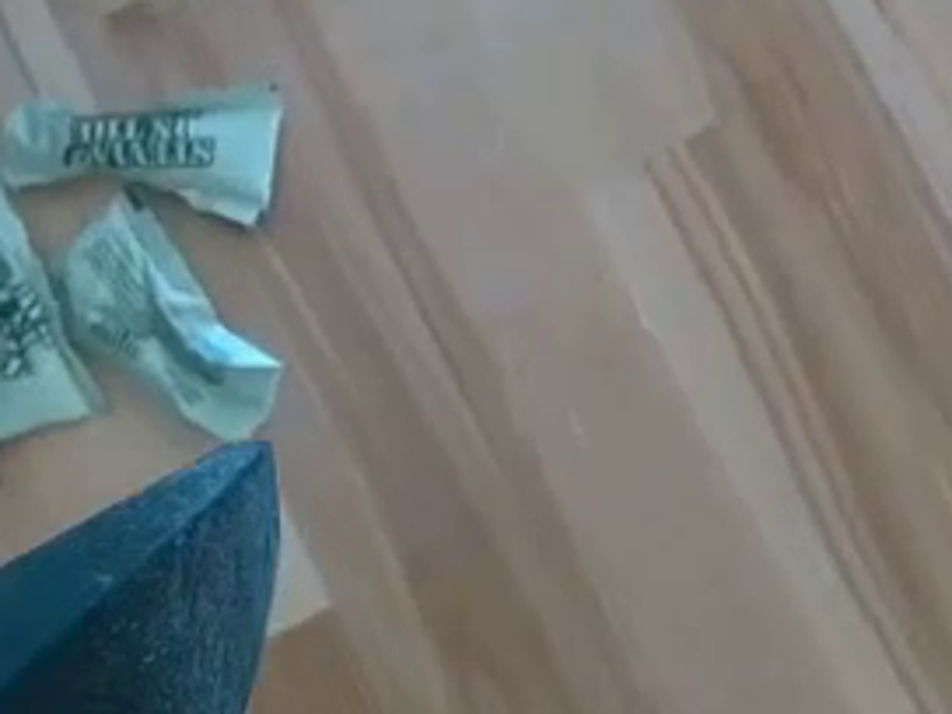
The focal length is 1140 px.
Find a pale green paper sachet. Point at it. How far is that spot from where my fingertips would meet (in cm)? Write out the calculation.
Where the fingertips would meet: at (661, 485), depth ≈ 10.9 cm
Pale green paper sachet: at (138, 309), depth ≈ 24.2 cm
Ahead = object depth − fingertip depth = 24.2 − 10.9 = 13.3 cm
Right of the fingertips ≈ -9.9 cm
Down from the fingertips ≈ -1.5 cm
Distance = √(ahead² + right² + down²) = √(13.3² + (-9.9)² + (-1.5)²) = 16.6 cm
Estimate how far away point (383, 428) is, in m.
0.247
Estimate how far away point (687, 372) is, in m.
0.255
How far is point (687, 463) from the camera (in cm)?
25.1
